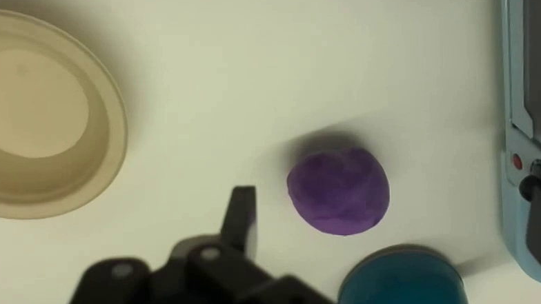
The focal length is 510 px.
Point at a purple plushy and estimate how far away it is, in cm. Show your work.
Location: (339, 187)
Edges: (291, 199), (387, 186)
Size in pixels = sqrt((387 - 291)**2 + (199 - 186)**2) = 97 px
True size ~ 7.6 cm
Distance = focal length * true size / size in pixels = 510 * 7.6 / 97 = 40.0 cm
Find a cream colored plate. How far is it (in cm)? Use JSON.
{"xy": [4, 113], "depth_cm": 38.1}
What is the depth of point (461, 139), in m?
0.439
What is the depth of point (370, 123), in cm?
42.2
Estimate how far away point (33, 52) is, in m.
0.363
